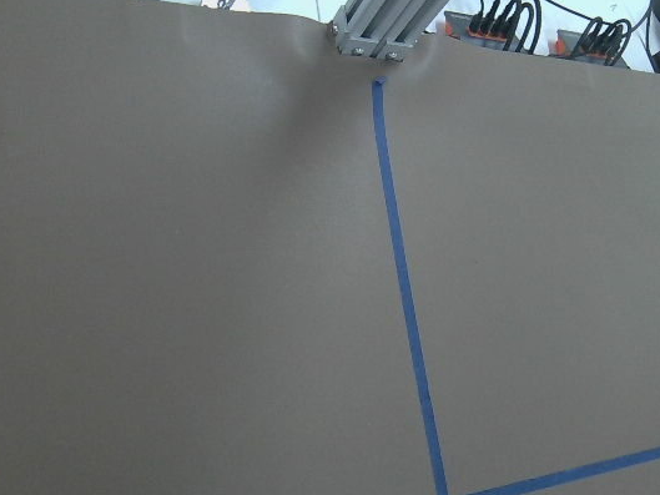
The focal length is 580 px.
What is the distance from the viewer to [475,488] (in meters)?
0.433

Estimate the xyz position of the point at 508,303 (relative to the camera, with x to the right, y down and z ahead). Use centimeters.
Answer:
(15.4, 4.8, 49.4)

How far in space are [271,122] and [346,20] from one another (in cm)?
10.6

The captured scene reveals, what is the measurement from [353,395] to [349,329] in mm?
49

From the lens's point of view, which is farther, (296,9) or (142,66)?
(296,9)

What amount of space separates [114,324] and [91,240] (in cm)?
5.8

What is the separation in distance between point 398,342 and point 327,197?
0.412 ft

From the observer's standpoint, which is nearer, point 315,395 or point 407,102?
point 315,395

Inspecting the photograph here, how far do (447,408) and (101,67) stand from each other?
1.171 ft

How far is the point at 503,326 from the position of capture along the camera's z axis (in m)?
0.486

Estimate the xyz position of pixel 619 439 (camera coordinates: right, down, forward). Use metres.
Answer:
(0.255, 0.169, 0.497)

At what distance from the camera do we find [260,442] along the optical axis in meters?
0.386

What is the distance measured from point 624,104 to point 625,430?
1.137ft

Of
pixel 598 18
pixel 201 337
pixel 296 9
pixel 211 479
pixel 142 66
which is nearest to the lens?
pixel 211 479

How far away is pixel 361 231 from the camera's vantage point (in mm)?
460

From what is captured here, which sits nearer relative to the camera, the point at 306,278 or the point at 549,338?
the point at 306,278

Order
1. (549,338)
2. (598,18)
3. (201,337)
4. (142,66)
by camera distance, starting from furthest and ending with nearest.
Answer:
(598,18), (549,338), (142,66), (201,337)

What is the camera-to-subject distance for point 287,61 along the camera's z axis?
1.568ft

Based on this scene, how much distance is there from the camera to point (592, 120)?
599 mm

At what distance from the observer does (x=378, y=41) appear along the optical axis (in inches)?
19.19

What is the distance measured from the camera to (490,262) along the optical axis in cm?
50.0

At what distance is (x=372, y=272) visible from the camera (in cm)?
45.4

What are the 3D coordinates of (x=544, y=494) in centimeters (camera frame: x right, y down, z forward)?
(17.2, 19.8, 45.4)
